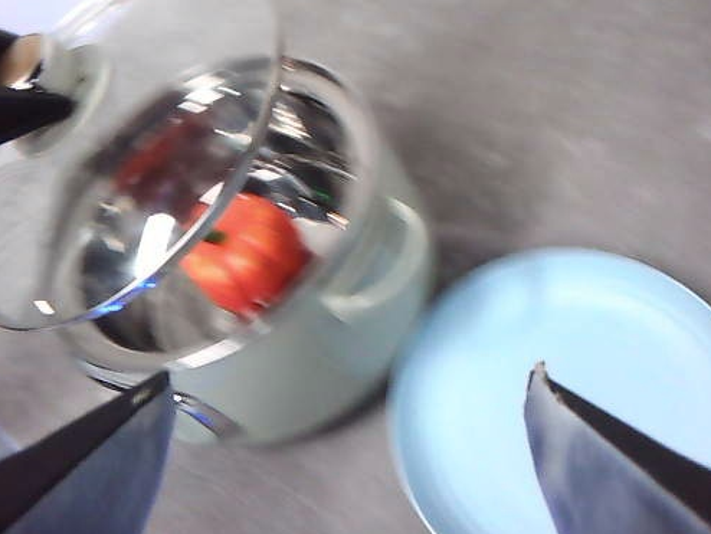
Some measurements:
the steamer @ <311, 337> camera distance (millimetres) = 351
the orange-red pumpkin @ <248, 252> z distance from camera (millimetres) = 408
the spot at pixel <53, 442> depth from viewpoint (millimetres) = 95
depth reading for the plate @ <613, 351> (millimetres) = 389
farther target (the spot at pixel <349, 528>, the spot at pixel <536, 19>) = spot at pixel <536, 19>
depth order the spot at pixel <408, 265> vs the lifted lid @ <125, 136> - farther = lifted lid @ <125, 136>
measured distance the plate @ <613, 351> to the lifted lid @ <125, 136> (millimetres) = 341
